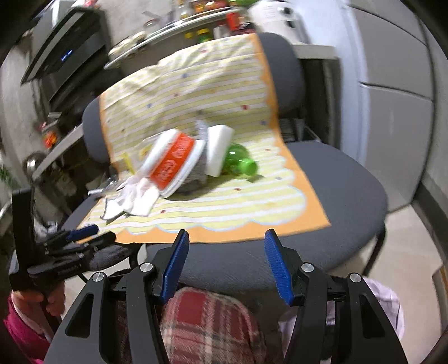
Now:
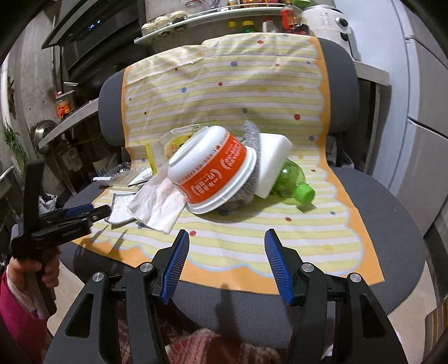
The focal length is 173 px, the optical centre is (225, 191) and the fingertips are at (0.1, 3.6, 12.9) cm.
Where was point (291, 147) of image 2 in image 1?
[232, 132]
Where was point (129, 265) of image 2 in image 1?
[120, 242]
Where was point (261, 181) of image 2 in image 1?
[210, 163]
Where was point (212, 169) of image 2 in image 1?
[168, 160]
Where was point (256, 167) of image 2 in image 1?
[205, 154]
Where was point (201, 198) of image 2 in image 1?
[165, 183]
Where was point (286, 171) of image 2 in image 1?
[235, 153]
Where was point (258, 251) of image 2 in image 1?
[210, 214]
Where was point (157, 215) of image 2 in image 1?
[138, 205]
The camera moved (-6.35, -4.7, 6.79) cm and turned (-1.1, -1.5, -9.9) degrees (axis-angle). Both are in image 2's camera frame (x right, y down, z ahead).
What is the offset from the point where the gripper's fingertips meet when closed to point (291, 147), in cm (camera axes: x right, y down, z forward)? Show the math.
Same point in image 1: (232, 132)
Lens distortion: too large to triangulate
Estimated depth ~ 25.7 cm
Right of the camera ~ 10.5 cm
Down from the camera ~ -7.0 cm
Offset = (right, down, depth) - fingertips = (10.5, -7.0, 25.7) - (0.1, 3.6, 12.9) = (10.4, -10.6, 12.8) cm
Between the fingers? no
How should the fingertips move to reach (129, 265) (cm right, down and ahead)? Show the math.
Same point in image 1: (120, 242)
Lens distortion: too large to triangulate
Estimated depth ~ 19.7 cm
Right of the camera ~ -13.3 cm
Down from the camera ~ 10.2 cm
Offset = (right, down, depth) - fingertips = (-13.3, 10.2, 19.7) - (0.1, 3.6, 12.9) = (-13.4, 6.6, 6.8) cm
Between the fingers? no
